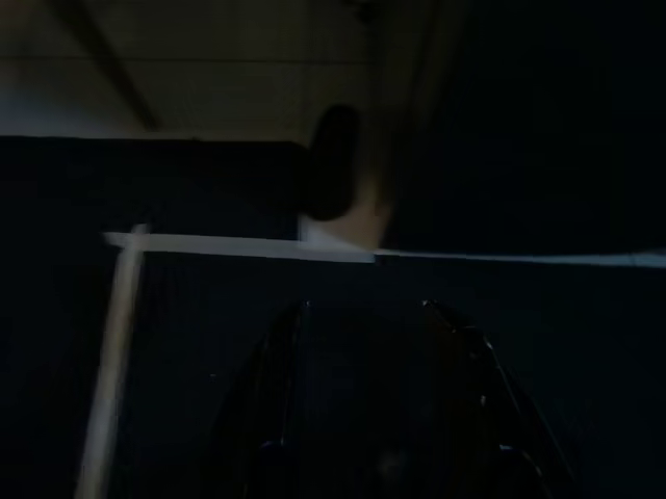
Camera-to-pixel 539,469 range? 6.4 centimeters
Camera-to-pixel 78,475 range? 53.3 centimeters
Camera-to-pixel 114,268 range? 61.6 centimeters
Camera-to-pixel 184,298 range? 60.2 centimeters
Camera-to-pixel 101,403 range? 55.9 centimeters
Camera-to-pixel 378,290 range? 61.3 centimeters
